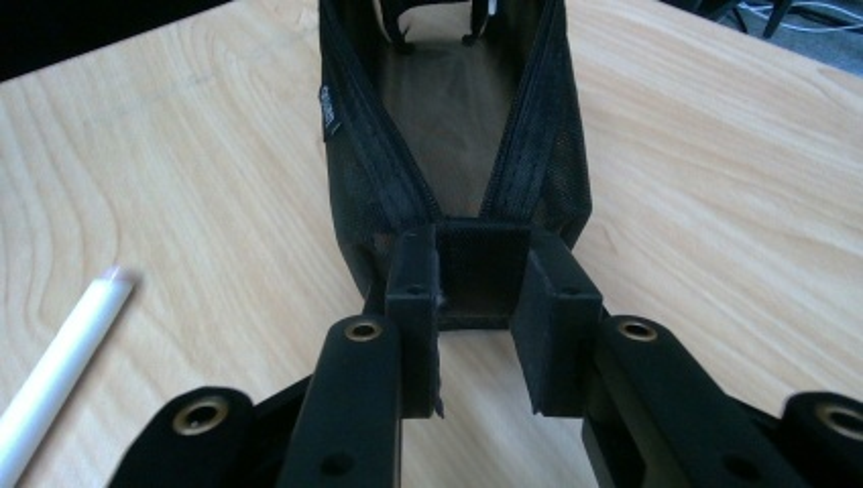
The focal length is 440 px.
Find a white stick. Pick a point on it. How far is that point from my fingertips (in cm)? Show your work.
Where the fingertips would meet: pixel (465, 269), depth ≈ 11.2 cm
White stick: pixel (55, 375), depth ≈ 14.4 cm
Forward = object depth − fingertip depth = 14.4 − 11.2 = 3.2 cm
Right of the fingertips ≈ -13.2 cm
Down from the fingertips ≈ 3.7 cm
Total distance = √(forward² + right² + down²) = √(3.2² + (-13.2)² + 3.7²) = 14.1 cm
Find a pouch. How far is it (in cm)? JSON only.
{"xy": [458, 133], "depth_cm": 22.1}
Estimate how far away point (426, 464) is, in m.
0.132
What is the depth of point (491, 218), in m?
0.095
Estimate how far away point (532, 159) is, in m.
0.104
